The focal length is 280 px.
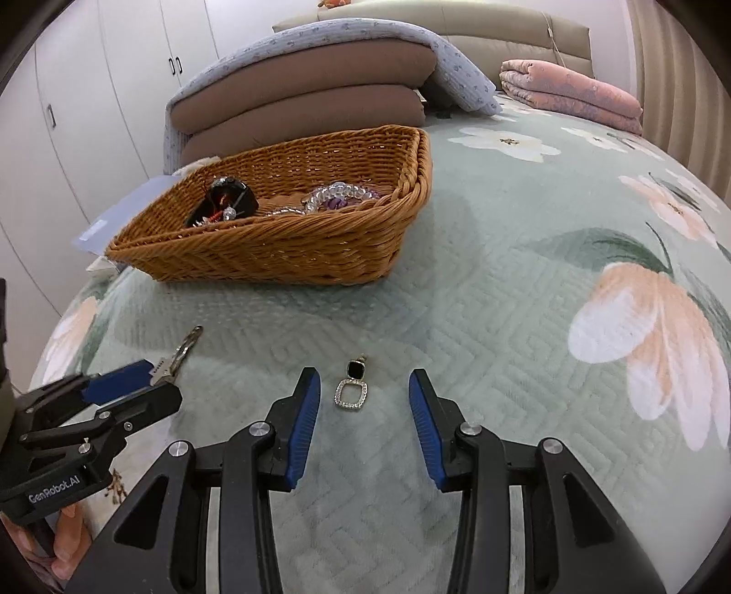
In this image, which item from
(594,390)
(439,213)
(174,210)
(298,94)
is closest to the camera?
(594,390)

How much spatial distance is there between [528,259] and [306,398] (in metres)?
0.166

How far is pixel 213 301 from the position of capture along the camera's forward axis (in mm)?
192

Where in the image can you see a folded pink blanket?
(571, 92)

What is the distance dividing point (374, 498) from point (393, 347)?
0.075 metres

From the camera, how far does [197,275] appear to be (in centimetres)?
20.0

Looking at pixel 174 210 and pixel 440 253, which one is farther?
pixel 174 210

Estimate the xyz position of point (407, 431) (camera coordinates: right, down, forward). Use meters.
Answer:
(0.018, 0.054, 0.111)

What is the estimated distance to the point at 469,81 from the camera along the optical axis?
0.429 m

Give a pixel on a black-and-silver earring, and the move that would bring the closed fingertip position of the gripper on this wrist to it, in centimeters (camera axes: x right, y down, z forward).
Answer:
(352, 386), offset (-0.7, 0.3, 0.2)

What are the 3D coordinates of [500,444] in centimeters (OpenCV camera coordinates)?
(3.9, 4.0, 6.6)

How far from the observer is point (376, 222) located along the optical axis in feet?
0.377

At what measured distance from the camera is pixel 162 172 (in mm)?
1040

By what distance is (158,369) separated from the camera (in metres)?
0.142

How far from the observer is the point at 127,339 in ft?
0.603

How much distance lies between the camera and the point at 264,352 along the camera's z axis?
0.499 feet

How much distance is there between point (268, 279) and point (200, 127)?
62.0 cm

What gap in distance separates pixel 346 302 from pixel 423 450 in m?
0.102

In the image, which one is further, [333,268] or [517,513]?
[333,268]
